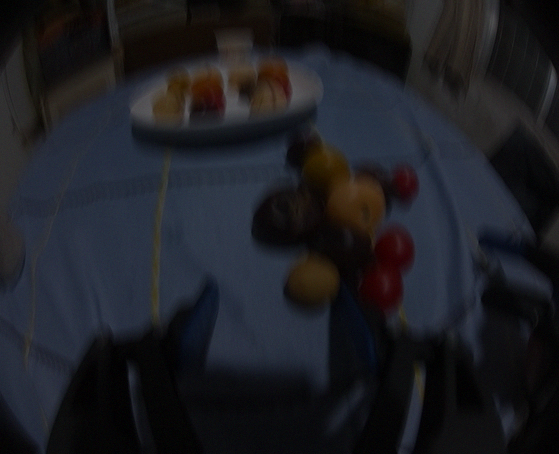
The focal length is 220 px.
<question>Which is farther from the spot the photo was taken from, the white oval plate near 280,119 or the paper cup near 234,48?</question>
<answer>The more distant is the paper cup.</answer>
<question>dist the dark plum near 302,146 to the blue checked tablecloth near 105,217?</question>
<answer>Roughly 18.2 cm in a straight line.</answer>
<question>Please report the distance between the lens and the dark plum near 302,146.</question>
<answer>Approximately 16.7 cm.</answer>
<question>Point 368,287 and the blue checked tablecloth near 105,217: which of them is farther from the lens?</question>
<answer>That would be the blue checked tablecloth near 105,217.</answer>
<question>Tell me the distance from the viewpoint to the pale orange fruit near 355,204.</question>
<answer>I'd say 12.8 cm.</answer>
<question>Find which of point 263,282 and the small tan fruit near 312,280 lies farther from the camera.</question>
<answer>Point 263,282 is the more distant one.</answer>
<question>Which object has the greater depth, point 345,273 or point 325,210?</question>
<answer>Point 325,210, it's more distant.</answer>
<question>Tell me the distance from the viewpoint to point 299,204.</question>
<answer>13.6 cm, roughly.</answer>
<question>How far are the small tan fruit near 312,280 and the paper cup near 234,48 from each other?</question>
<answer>40.2 cm</answer>
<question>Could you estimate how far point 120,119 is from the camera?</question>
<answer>It's about 23.6 cm away.</answer>
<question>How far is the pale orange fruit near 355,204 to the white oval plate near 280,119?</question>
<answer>About 12.3 cm, straight-line.</answer>
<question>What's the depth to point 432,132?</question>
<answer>26.8 cm, roughly.</answer>
